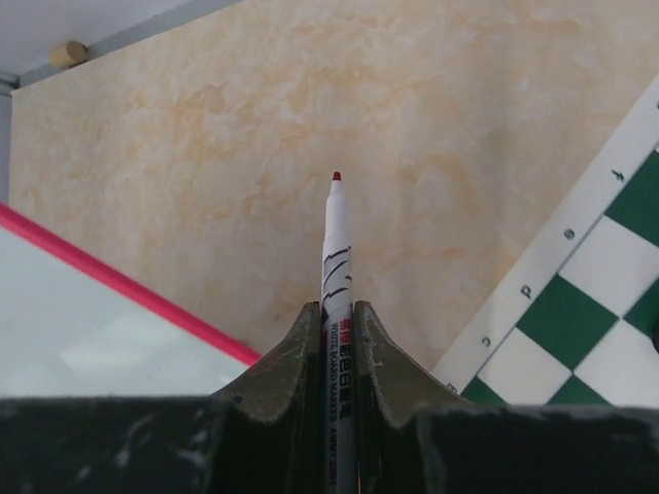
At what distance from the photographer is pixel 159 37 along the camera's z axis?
45.8 cm

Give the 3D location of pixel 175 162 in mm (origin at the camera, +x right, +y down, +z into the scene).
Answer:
(-147, -81, 436)

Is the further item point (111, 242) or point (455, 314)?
point (111, 242)

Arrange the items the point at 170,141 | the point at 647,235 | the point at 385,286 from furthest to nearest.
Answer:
1. the point at 170,141
2. the point at 385,286
3. the point at 647,235

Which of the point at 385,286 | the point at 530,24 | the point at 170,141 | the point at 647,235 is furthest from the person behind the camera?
the point at 170,141

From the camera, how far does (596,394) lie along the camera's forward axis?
8.50 inches

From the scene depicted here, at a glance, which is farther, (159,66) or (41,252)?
(159,66)

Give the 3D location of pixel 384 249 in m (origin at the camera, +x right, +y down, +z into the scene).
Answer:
(0.037, 0.002, 0.294)

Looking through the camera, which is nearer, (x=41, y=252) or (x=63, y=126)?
(x=41, y=252)

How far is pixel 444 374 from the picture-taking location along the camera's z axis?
266 millimetres

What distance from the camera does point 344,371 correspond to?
11.8 cm

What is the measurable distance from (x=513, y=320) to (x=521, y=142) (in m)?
0.100

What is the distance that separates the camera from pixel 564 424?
32 mm

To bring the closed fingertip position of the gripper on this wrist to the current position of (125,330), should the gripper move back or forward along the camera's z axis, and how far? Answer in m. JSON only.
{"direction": "forward", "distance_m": 0.044}

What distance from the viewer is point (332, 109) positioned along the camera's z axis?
323mm

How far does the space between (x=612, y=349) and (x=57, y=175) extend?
24.83 inches

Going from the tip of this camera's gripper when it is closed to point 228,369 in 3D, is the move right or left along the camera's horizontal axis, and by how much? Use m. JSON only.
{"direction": "left", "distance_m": 0.050}

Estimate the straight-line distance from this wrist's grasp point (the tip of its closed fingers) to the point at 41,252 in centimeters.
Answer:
11.7

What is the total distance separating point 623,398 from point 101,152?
0.543 metres

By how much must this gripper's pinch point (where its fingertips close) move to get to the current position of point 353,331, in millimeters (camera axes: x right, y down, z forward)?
(2, 0, -34)

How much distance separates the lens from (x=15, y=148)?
0.667 m

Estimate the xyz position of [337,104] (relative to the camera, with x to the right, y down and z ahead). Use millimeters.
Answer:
(6, -102, 321)

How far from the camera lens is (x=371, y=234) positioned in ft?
0.987

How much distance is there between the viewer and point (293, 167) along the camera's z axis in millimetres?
344

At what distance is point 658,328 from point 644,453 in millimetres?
215

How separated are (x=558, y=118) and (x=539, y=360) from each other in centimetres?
13.1

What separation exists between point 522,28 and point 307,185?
0.173 metres
